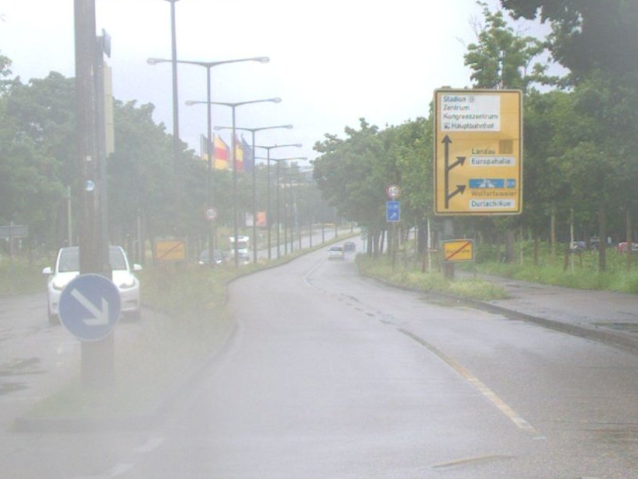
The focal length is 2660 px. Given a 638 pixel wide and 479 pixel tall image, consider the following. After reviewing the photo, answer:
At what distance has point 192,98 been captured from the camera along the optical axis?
23666mm

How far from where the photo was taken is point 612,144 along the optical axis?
7223 centimetres

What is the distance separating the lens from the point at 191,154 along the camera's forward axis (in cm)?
2348

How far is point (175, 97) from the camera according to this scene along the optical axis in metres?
23.6

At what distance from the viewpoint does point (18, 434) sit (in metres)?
21.7
